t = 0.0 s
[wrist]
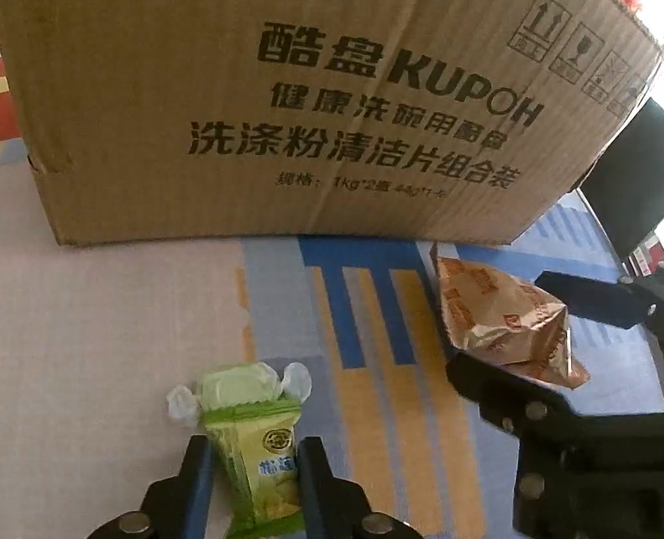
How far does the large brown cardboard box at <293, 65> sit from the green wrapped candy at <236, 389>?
98 mm
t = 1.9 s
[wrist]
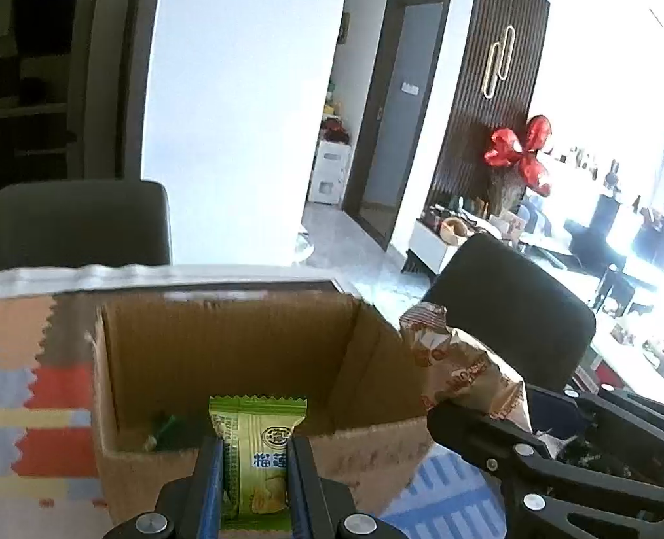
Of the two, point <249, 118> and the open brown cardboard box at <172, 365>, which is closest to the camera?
The open brown cardboard box at <172, 365>
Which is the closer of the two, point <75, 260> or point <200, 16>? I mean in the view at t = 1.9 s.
Point <75, 260>
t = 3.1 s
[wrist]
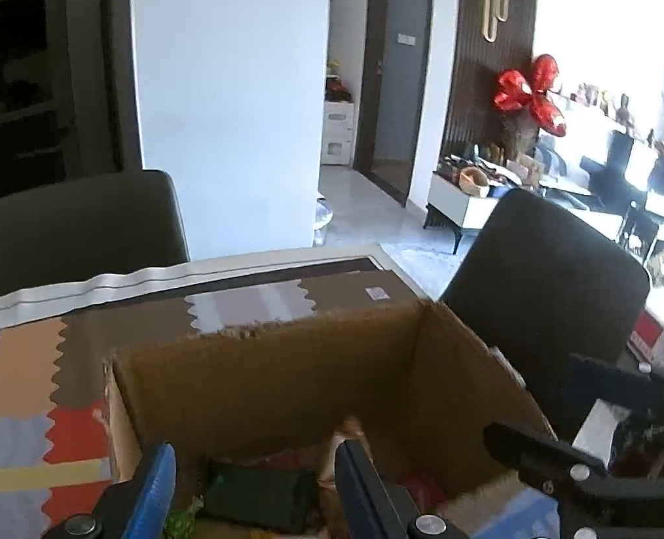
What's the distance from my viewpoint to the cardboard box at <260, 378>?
258 mm
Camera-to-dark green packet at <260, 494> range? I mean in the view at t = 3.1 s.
259 mm
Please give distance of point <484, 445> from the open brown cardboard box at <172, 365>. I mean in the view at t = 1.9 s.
264 mm
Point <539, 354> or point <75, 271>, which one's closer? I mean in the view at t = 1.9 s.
Point <75, 271>
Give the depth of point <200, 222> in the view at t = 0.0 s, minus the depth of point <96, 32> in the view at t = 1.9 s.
-952 mm
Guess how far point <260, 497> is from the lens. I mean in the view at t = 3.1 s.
258 mm
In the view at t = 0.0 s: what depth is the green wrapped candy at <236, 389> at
119 mm
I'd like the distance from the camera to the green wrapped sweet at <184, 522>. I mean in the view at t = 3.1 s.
225 mm
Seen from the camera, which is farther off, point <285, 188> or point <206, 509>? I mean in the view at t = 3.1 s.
Point <285, 188>
